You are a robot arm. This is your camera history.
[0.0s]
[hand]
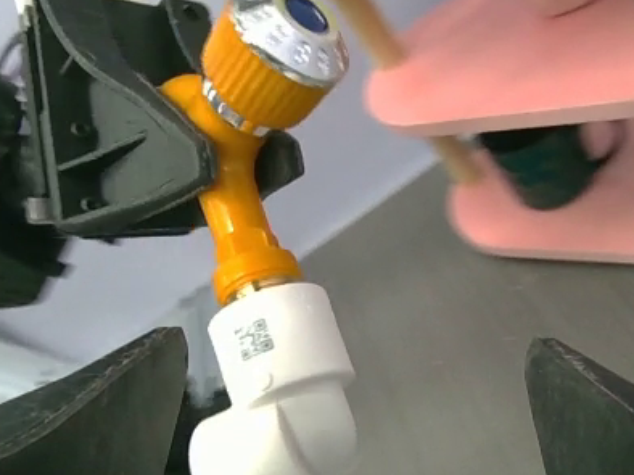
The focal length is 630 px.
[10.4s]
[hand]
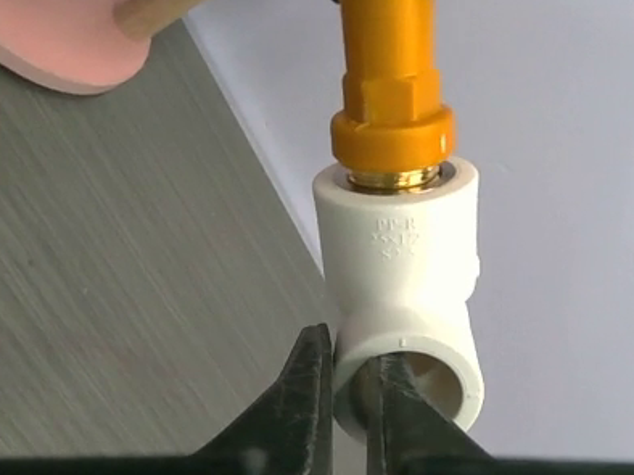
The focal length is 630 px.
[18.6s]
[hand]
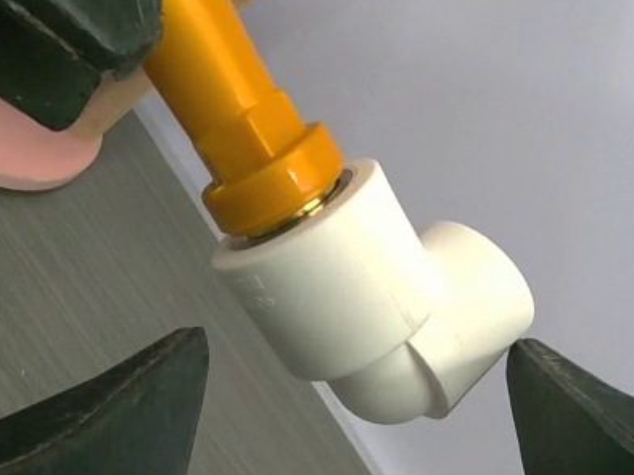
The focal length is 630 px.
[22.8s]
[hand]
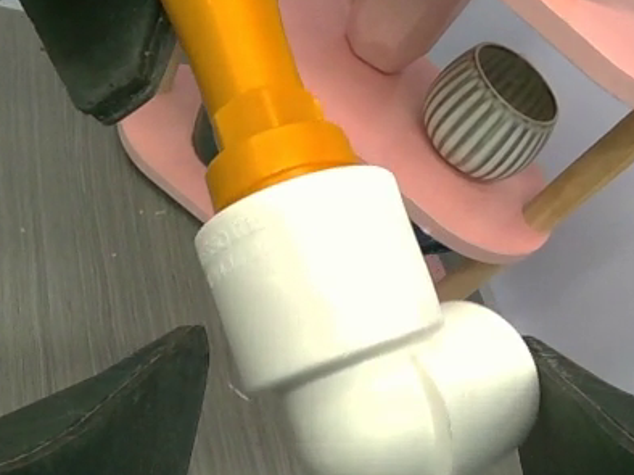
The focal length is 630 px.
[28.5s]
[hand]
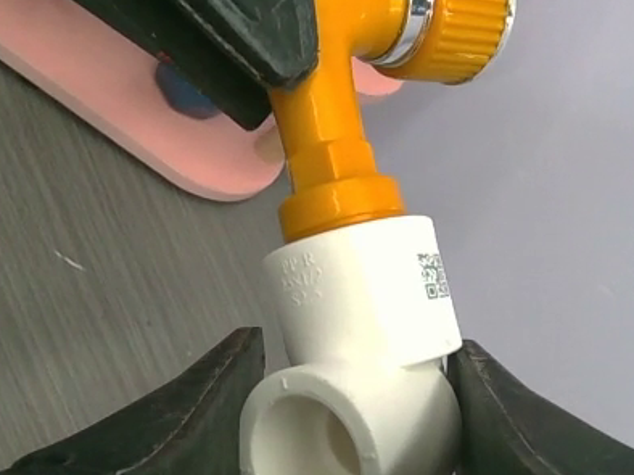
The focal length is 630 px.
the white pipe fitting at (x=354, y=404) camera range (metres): 0.109
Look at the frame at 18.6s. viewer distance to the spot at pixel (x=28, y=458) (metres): 0.077
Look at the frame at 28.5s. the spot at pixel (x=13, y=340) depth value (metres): 0.413
